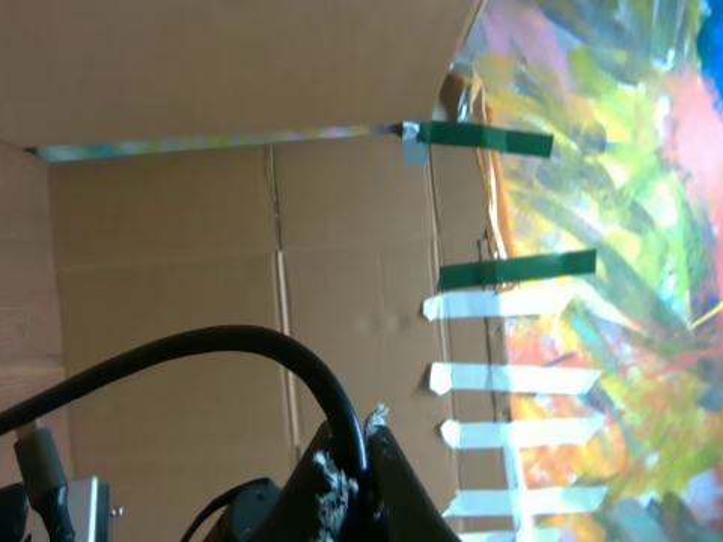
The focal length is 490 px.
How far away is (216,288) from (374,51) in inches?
21.74

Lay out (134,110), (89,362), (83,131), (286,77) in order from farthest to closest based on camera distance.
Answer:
(89,362) > (83,131) > (134,110) > (286,77)

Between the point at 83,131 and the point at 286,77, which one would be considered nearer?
the point at 286,77

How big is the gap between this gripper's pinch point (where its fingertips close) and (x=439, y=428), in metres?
0.93

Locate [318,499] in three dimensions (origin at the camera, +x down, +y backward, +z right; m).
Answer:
(0.030, -0.063, -0.006)

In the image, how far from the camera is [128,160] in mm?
960

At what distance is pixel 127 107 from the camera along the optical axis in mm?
732

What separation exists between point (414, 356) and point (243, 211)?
17.47 inches

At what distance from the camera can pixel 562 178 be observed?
990mm

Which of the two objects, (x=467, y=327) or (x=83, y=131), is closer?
(x=83, y=131)

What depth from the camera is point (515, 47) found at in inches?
39.05

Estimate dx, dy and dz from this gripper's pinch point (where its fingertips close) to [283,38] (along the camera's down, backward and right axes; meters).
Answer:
(-0.305, -0.474, -0.090)

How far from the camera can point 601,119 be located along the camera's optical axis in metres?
0.99

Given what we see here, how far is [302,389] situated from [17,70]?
677 millimetres

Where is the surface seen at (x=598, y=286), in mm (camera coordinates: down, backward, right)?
(32, -988, 480)

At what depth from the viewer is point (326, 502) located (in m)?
0.06

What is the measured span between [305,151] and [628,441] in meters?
0.88

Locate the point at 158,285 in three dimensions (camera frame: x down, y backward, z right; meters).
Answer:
(0.028, -0.956, -0.397)

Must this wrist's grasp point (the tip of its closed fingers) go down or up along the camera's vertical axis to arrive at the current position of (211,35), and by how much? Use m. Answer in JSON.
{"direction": "up", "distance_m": 0.300}

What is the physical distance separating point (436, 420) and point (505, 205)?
0.45 meters

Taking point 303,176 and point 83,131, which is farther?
point 303,176

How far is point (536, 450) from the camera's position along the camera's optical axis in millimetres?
976

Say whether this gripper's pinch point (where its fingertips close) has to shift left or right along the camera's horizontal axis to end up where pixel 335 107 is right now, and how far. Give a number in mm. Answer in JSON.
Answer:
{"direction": "left", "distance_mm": 42}

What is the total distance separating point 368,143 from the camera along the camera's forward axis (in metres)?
0.98

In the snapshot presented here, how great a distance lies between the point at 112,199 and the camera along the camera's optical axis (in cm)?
95.6

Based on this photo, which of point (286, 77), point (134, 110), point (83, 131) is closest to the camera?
point (286, 77)

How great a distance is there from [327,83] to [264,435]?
0.66 meters
